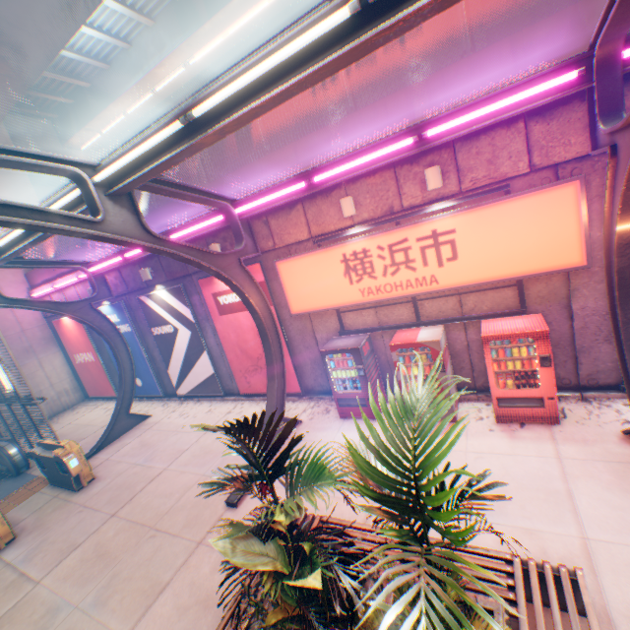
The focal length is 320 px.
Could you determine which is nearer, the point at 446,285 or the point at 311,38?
the point at 311,38

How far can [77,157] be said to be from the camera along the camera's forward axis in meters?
18.9

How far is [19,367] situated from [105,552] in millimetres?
6410

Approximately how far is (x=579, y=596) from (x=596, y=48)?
6.77 meters

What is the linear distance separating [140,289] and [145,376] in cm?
406

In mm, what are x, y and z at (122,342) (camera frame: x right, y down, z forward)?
(-7336, 1032, 12008)

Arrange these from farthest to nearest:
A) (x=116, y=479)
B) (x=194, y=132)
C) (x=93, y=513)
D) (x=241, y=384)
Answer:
(x=241, y=384)
(x=116, y=479)
(x=93, y=513)
(x=194, y=132)

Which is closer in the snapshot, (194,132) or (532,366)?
(194,132)

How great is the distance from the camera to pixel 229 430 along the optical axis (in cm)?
305

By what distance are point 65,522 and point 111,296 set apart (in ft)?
23.9

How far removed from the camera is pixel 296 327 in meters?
9.55

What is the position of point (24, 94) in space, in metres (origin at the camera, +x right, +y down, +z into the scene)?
(-12.29, -9.29, 13.30)

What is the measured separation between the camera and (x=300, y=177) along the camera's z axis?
692 cm

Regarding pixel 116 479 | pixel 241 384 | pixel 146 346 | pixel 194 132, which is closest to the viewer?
pixel 194 132

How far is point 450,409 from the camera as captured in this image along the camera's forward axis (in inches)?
280

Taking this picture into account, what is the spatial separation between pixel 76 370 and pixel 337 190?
17.2m

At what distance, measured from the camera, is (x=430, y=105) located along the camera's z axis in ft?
20.7

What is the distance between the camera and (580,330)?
21.2ft

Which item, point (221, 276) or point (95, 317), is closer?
point (221, 276)

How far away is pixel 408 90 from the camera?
638cm

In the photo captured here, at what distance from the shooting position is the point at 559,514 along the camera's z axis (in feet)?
15.2

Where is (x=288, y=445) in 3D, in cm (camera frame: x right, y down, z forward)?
(-30, 148, 357)

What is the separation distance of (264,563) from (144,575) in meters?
4.38
